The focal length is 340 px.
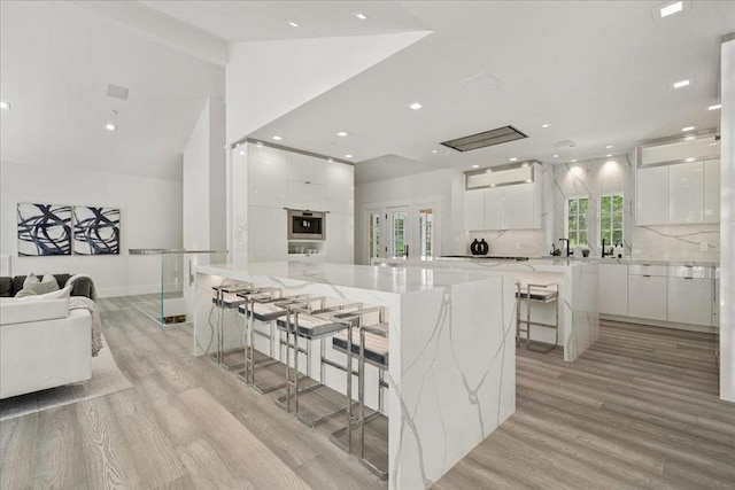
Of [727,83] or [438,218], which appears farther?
[438,218]

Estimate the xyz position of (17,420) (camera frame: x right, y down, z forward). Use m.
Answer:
(-2.29, 1.15, 2.25)

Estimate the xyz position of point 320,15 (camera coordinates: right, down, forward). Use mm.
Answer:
(-375, -1852, 2764)

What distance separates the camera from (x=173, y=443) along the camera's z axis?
6.52ft

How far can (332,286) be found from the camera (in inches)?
73.5

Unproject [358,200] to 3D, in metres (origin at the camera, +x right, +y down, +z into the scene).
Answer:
(-0.23, -1.18, 9.05)

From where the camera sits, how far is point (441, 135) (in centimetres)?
466

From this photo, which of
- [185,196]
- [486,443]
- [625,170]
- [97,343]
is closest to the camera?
[486,443]

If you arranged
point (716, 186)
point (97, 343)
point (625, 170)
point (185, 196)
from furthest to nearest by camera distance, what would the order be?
point (185, 196) > point (625, 170) > point (716, 186) > point (97, 343)

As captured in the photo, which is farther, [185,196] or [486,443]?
[185,196]

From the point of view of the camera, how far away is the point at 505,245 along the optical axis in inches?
260

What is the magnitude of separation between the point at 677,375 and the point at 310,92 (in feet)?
13.9

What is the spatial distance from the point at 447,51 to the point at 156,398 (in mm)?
3414

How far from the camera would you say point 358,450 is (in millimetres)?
1911

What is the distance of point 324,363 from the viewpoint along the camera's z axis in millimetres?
2529

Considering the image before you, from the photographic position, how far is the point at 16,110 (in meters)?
5.27

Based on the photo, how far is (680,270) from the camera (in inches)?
175

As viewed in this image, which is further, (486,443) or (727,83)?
(727,83)

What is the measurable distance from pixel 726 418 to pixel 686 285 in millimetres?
2881

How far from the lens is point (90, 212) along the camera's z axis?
718cm

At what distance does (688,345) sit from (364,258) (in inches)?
245

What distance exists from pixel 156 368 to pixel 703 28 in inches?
199

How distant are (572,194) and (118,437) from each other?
679 cm
